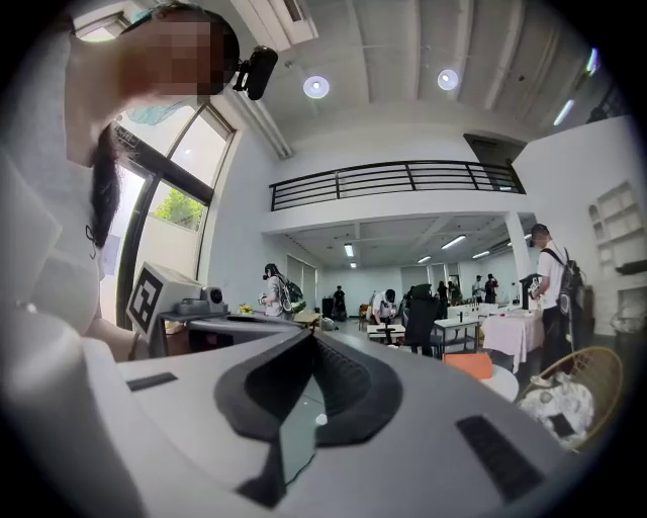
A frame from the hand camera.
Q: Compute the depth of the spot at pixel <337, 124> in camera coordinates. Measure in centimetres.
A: 306.0 centimetres
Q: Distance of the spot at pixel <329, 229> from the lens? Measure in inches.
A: 137.2 inches
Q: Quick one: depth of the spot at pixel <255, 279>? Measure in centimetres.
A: 275.8 centimetres
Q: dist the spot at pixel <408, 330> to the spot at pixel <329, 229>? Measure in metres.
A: 2.613 metres
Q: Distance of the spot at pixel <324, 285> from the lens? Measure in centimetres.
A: 646.7 centimetres
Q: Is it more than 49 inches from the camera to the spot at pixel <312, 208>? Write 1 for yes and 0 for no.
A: 1
